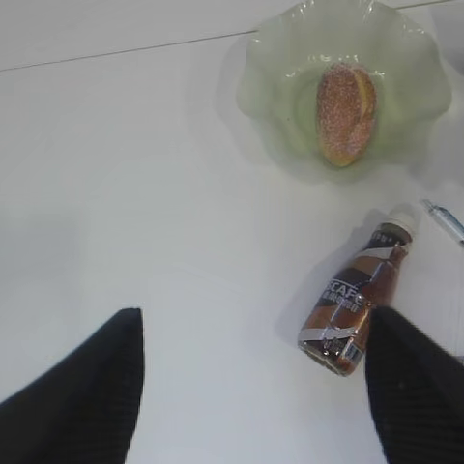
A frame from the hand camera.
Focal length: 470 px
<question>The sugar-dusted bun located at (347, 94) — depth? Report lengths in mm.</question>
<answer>480 millimeters</answer>
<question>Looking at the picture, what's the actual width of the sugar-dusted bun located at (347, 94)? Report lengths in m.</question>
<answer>0.057 meters</answer>
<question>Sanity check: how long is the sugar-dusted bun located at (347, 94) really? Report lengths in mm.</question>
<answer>105 millimeters</answer>
